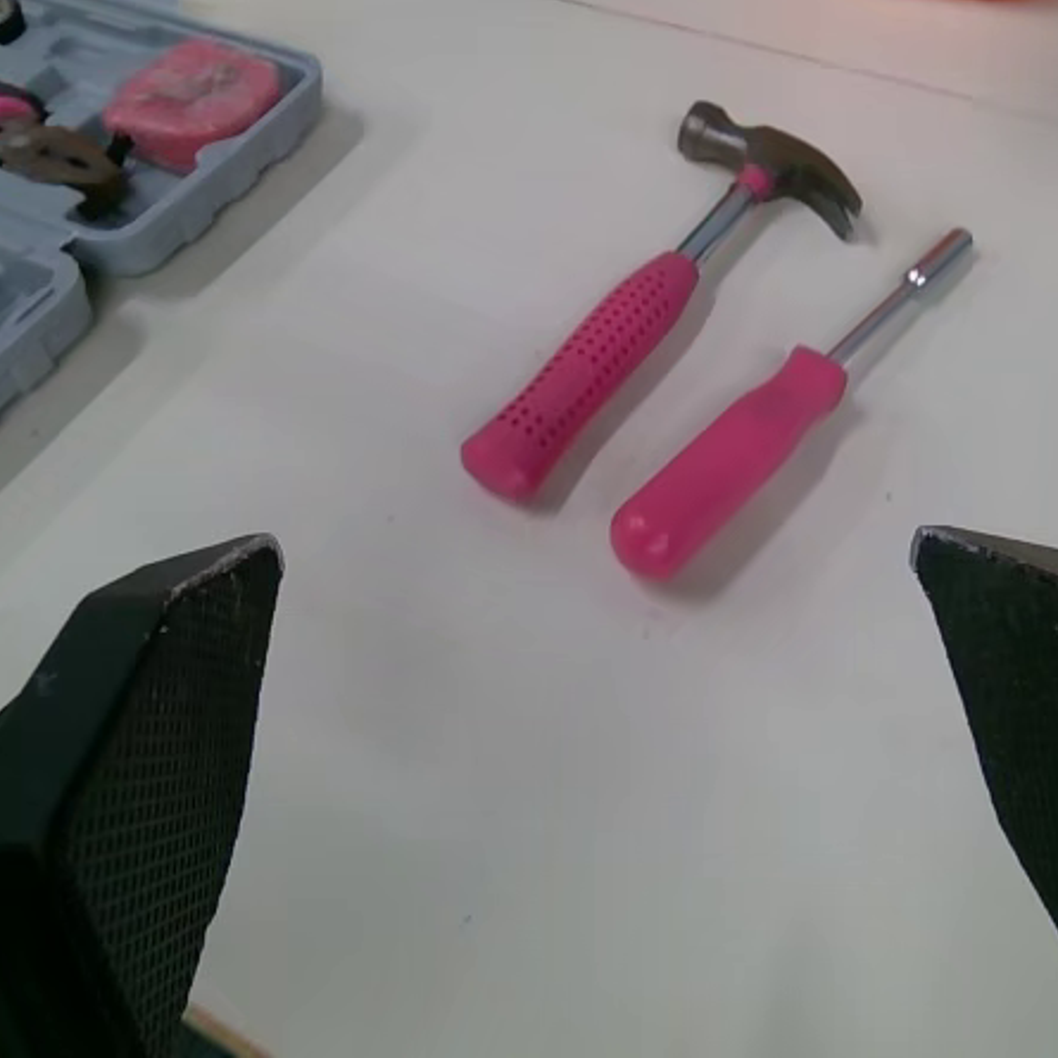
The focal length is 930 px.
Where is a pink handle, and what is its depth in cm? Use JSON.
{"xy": [731, 462], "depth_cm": 23.6}
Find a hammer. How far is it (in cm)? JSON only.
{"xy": [512, 452], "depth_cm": 24.6}
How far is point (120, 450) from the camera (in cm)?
26.0
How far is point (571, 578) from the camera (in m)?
0.24
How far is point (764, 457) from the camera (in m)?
0.24
